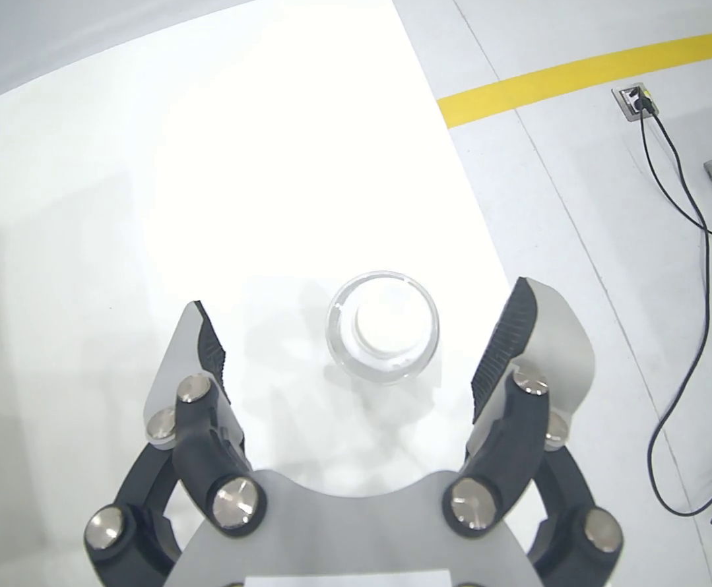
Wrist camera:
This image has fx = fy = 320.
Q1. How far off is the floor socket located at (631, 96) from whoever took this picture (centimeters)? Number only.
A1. 84.1

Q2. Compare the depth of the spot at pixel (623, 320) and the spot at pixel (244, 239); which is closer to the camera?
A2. spot at pixel (244, 239)

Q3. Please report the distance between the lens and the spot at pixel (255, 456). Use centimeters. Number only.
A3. 19.8

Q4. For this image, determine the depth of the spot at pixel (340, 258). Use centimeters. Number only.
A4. 20.7

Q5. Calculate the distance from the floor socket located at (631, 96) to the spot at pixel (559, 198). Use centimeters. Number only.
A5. 45.5

